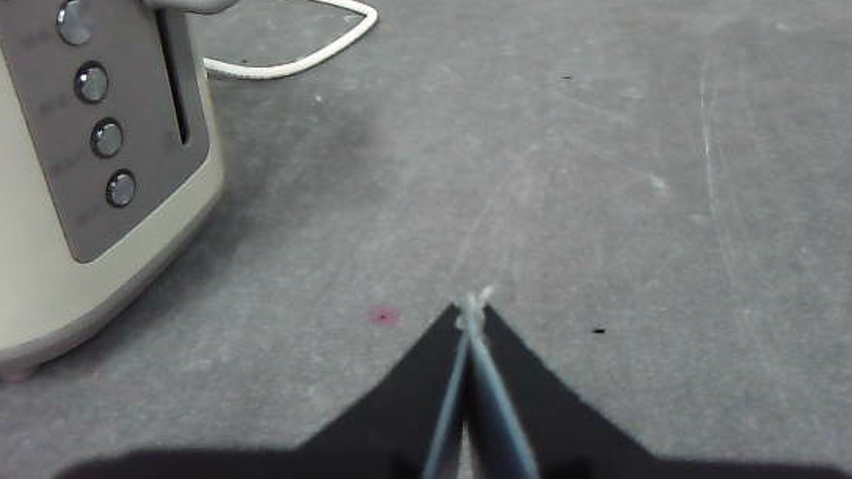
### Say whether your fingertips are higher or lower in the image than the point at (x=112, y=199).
In the image, the fingertips appear lower than the point at (x=112, y=199).

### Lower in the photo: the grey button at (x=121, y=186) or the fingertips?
The fingertips are lower in the photo.

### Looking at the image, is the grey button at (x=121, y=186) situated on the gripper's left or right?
Hmm, left.

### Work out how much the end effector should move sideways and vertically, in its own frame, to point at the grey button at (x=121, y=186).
You'd move 12.7 centimetres to the left and 2.1 centimetres down.

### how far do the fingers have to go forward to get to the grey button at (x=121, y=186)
Around 11.9 centimetres to go.

